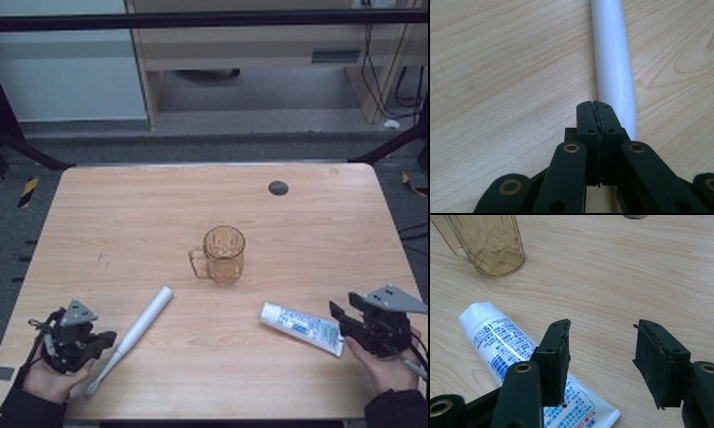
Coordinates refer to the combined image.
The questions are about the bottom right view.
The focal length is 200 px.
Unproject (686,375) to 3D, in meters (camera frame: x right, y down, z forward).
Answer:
(0.042, 0.020, 0.069)

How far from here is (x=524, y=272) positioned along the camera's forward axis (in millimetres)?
272

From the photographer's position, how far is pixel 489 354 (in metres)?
0.157

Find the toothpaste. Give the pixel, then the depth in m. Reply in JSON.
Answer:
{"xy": [501, 345], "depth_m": 0.158}

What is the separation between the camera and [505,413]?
0.173ft

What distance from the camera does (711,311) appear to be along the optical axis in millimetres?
206

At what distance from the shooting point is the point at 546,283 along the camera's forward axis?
0.254 m

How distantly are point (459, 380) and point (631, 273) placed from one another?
226 mm

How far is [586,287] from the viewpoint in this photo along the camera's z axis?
24.5 centimetres

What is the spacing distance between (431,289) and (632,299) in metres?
0.255

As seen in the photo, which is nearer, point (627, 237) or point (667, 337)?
point (667, 337)

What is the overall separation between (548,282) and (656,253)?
0.166 m

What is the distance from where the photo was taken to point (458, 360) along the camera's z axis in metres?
0.192

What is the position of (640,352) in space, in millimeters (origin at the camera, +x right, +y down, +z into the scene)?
(35, 16, 97)

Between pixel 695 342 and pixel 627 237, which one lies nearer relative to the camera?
pixel 695 342

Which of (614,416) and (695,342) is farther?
(695,342)

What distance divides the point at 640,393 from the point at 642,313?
8.9 centimetres

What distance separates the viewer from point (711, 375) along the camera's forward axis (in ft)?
0.199
